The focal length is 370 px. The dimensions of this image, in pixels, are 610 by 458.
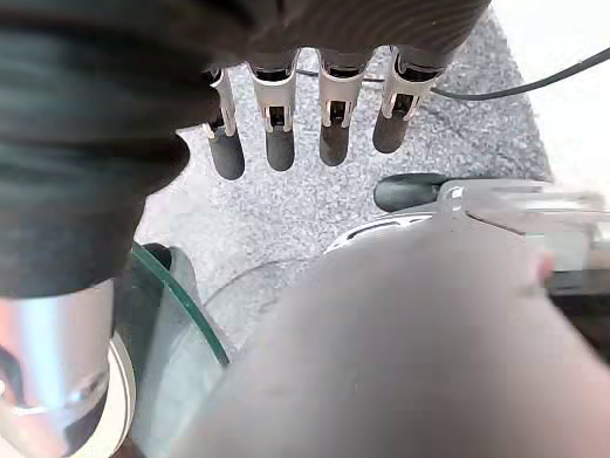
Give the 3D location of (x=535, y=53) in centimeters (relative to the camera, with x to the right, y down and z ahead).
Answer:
(32.7, -24.8, 54.8)

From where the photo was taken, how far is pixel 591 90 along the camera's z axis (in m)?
0.533

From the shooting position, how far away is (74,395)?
0.084 meters

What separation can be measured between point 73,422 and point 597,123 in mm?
675

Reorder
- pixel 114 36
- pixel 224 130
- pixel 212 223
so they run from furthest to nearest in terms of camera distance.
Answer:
pixel 212 223
pixel 224 130
pixel 114 36

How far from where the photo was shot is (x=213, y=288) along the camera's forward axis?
0.783 metres

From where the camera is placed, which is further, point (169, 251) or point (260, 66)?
point (169, 251)

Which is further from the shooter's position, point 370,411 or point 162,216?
point 162,216

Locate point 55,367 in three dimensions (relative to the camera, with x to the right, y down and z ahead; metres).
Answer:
(-0.052, 0.029, 0.076)

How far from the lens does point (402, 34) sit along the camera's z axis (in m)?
0.068

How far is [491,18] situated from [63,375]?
668 millimetres

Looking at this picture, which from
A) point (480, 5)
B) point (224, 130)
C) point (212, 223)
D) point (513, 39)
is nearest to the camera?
point (480, 5)

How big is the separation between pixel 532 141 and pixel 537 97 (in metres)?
0.060

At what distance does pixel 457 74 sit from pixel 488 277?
0.518m

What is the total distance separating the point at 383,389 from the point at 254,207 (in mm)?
642

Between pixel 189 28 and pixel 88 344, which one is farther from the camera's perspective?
pixel 88 344

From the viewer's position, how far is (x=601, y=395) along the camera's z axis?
9.6 centimetres

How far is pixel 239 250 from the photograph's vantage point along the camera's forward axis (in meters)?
0.745

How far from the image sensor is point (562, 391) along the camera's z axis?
9.4 centimetres

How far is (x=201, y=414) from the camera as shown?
0.098 m

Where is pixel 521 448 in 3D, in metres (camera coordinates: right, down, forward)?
(0.044, 0.045, 0.074)

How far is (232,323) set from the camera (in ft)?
2.567

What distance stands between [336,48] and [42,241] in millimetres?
57
